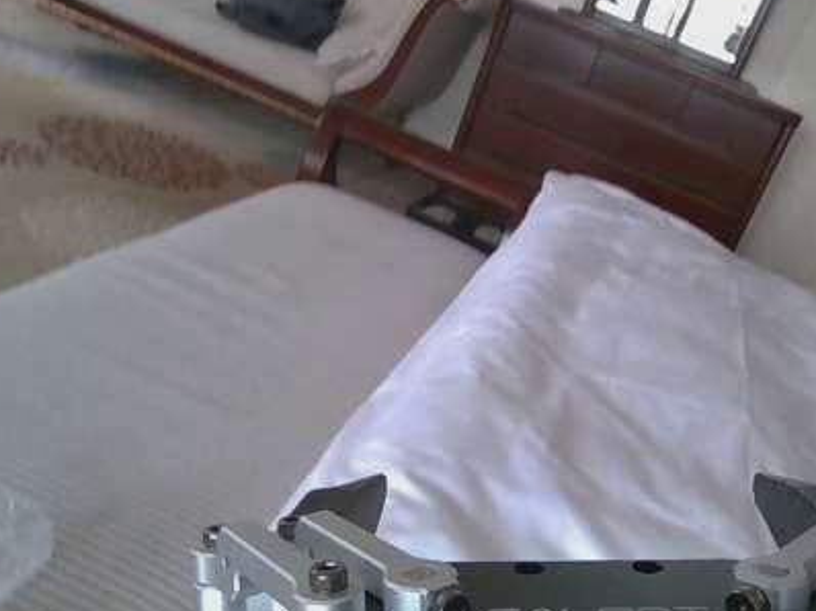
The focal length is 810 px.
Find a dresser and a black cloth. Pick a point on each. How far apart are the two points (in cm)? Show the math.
Dresser: pixel (573, 95), depth ≈ 297.5 cm
Black cloth: pixel (271, 7), depth ≈ 295.2 cm
Gap across the image ≈ 115.1 cm
Depth gap = 297.5 - 295.2 = 2.3 cm
Distance = sqrt(gap across the image^2 + depth gap^2) = sqrt(115.1^2 + 2.3^2) = 115.1 cm
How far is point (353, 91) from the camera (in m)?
2.833
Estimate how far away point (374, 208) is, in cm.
158.9
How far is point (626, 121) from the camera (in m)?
2.976
